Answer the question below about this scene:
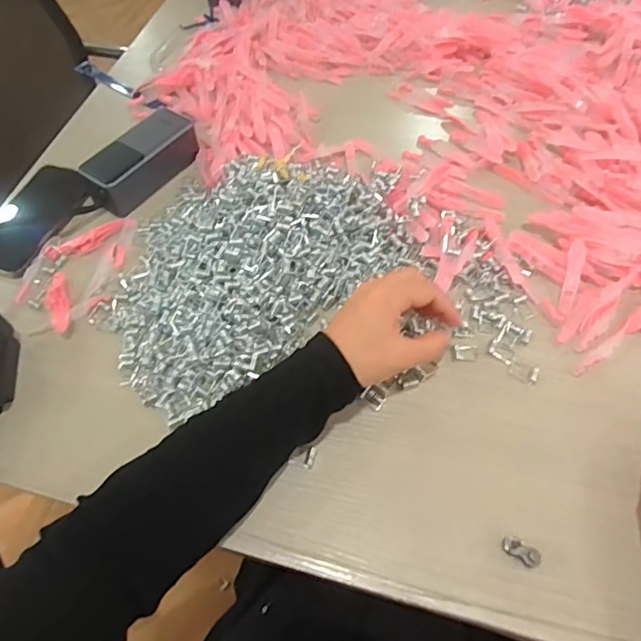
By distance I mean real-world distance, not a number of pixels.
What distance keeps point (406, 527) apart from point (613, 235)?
0.328m

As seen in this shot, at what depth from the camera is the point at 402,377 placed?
449 millimetres

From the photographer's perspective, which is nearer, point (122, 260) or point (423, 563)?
point (423, 563)

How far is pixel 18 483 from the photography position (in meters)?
0.409

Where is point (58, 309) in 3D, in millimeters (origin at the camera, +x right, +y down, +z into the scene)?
(-238, -12, 463)

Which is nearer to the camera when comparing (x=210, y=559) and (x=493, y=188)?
(x=493, y=188)

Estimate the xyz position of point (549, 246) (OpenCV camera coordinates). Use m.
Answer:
(0.217, -0.074, 0.512)

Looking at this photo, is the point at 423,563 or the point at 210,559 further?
the point at 210,559

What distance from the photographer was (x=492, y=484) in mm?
411

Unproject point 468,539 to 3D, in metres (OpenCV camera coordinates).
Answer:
(0.102, 0.150, 0.393)

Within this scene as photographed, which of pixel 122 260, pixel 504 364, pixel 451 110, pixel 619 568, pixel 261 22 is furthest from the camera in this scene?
pixel 261 22

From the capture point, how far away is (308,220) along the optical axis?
0.499 m

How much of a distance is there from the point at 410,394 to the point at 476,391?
0.055 metres

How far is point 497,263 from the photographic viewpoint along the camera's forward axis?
50.2 cm

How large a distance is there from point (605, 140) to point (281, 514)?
1.674ft

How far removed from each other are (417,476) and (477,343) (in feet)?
0.421

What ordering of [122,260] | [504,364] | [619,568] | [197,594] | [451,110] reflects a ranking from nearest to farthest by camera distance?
[619,568] → [504,364] → [122,260] → [451,110] → [197,594]

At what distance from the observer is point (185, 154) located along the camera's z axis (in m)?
0.563

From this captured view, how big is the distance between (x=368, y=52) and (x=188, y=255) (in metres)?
0.393

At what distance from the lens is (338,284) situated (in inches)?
19.00

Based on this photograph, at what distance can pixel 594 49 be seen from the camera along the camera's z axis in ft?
2.212

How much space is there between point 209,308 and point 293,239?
0.339ft

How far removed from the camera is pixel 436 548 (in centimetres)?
39.3
